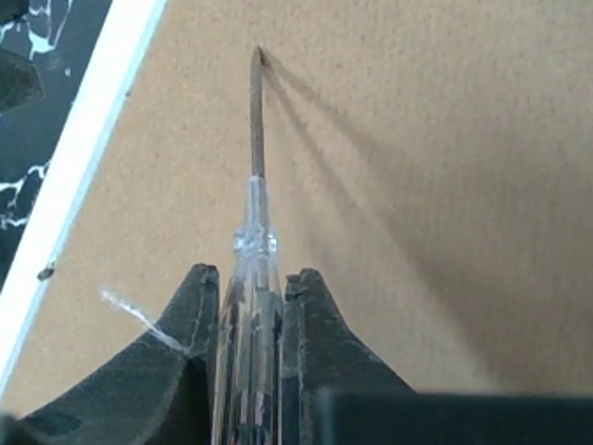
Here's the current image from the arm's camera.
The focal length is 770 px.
Euclidean distance the spot at column 55, row 306 to the spot at column 199, row 197 (m) = 0.090
estimated depth of the spot at column 439, row 160 (m) = 0.169
the spot at column 141, row 299 depth (m) = 0.245
front-most of the spot at column 556, row 20, the spot at column 55, row 306 = spot at column 556, row 20
far object the spot at column 331, row 97 vs the spot at column 199, row 197 = spot at column 199, row 197
the spot at column 521, row 132 z distance from camera (m) = 0.156
